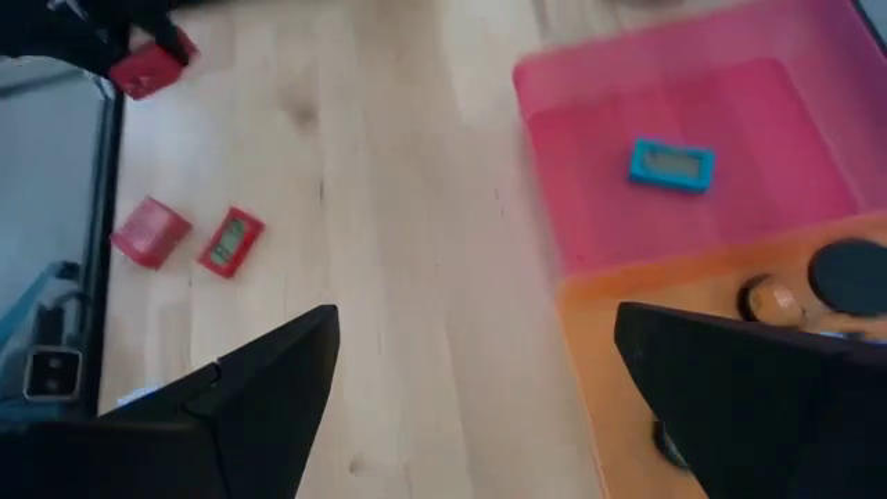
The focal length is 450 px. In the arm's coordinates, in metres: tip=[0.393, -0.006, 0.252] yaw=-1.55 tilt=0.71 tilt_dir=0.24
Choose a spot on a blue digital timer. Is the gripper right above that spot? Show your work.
Blue digital timer: pixel (672, 167)
Going straight down, the gripper lands at: (516, 379)
Error right in the picture ≈ 0.139 m
Error up in the picture ≈ 0.168 m
Picture right, in the arm's axes = (cos(yaw), sin(yaw)) = (cos(-1.55), sin(-1.55)) = (0.021, -1.000)
Picture up, in the arm's axes = (-sin(yaw), cos(yaw)) = (1.000, 0.021)
Move = error right * picture right + error up * picture up = 0.139 * (0.021, -1.000) + 0.168 * (1.000, 0.021) = (0.171, -0.135) m
New position = tip + move = (0.393, -0.006) + (0.171, -0.135) = (0.564, -0.141) m
Distance to move = sqrt(0.171^2 + (-0.135)^2) = 0.218 m
Lined up (within 0.02 m)? 0.218 >= 0.02, so no
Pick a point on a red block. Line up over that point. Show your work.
Red block: pixel (155, 228)
Going straight down, the gripper lands at: (516, 379)
Error right in the picture ≈ -0.329 m
Error up in the picture ≈ 0.139 m
Picture right, in the arm's axes = (cos(yaw), sin(yaw)) = (cos(-1.55), sin(-1.55)) = (0.021, -1.000)
Picture up, in the arm's axes = (-sin(yaw), cos(yaw)) = (1.000, 0.021)
Move = error right * picture right + error up * picture up = -0.329 * (0.021, -1.000) + 0.139 * (1.000, 0.021) = (0.132, 0.332) m
New position = tip + move = (0.393, -0.006) + (0.132, 0.332) = (0.525, 0.326) m
Distance to move = sqrt(0.132^2 + 0.332^2) = 0.357 m
Lined up before moving (within 0.02 m)? 0.357 >= 0.02, so no
